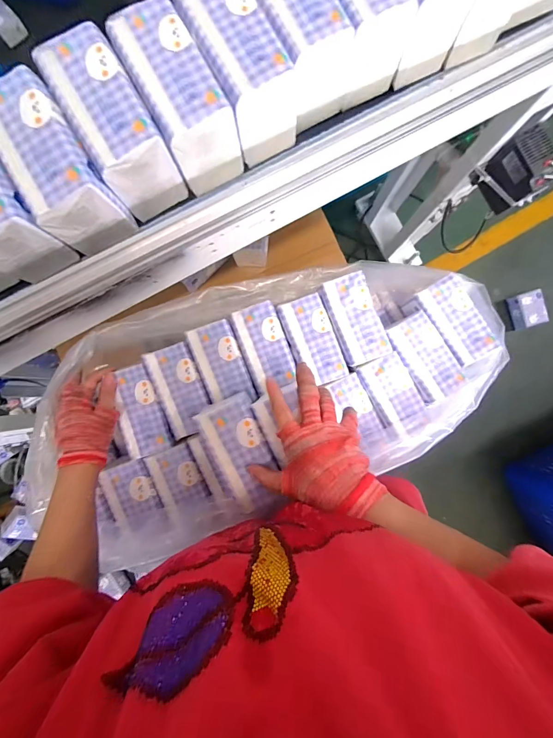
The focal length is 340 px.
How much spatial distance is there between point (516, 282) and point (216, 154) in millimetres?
1305

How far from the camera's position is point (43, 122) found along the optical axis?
27.5 centimetres

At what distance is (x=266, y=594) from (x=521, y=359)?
65.90 inches

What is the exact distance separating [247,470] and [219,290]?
274 millimetres

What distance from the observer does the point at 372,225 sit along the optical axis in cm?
116.2

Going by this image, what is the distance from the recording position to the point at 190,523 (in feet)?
1.45

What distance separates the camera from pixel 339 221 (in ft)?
3.99

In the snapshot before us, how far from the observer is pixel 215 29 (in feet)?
0.94

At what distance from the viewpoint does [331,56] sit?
299 millimetres

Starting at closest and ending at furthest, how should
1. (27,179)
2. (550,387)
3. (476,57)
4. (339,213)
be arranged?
(27,179)
(476,57)
(339,213)
(550,387)

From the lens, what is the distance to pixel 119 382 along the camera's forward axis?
1.455 ft

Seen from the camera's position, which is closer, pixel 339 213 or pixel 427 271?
pixel 427 271

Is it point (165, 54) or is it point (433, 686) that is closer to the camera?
point (433, 686)

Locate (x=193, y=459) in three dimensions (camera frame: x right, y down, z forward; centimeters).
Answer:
(-11.1, 12.1, 45.1)

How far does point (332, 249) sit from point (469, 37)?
0.40 meters

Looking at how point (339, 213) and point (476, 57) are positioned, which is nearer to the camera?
point (476, 57)

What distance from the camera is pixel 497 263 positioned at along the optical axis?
123.6 centimetres

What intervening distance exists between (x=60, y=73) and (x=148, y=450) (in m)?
0.39

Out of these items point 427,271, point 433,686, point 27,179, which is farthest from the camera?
point 427,271

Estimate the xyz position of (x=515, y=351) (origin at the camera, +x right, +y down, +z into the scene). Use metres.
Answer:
(1.047, -0.076, 1.476)

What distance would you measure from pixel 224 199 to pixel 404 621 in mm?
365

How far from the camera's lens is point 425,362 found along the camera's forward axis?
1.503 ft

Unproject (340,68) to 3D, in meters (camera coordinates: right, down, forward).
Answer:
(0.060, -0.282, 0.316)
